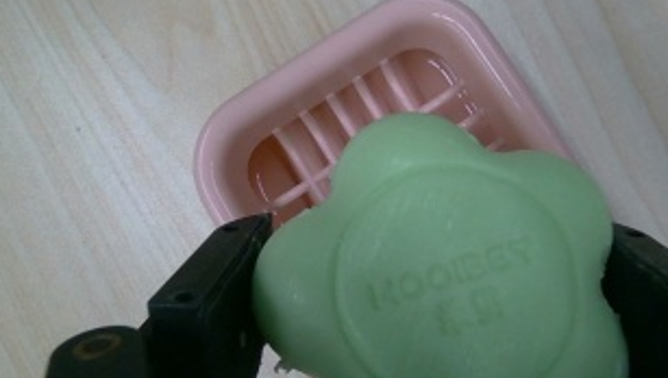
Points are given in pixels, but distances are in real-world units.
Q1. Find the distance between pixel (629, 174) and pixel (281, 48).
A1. 116 mm.

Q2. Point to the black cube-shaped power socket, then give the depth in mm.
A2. Not found.

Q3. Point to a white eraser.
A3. Not in frame.

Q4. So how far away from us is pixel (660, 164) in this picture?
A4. 136 mm.

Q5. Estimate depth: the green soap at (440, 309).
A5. 67 mm.

